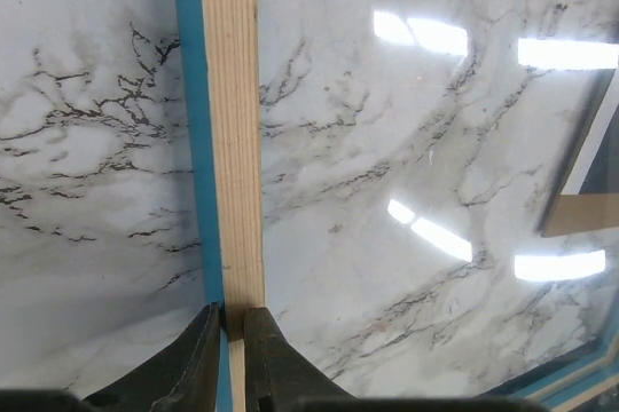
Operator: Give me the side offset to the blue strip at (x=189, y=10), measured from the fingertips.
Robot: Left: 1.0 centimeters
